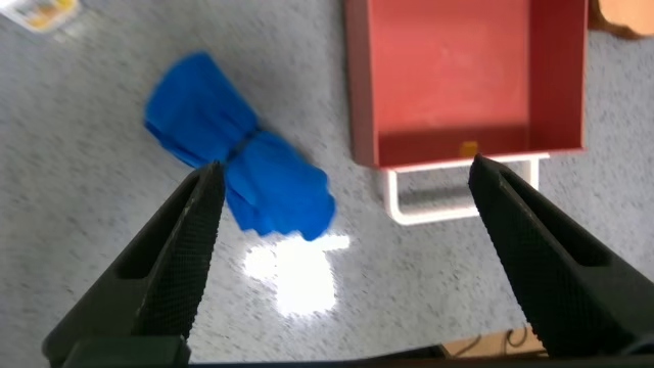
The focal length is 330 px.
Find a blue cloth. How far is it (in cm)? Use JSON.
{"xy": [200, 118], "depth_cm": 23.4}
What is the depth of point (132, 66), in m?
0.266
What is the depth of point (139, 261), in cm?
7.9
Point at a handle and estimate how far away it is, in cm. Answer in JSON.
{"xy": [434, 215], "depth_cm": 29.2}
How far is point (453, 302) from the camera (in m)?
0.348
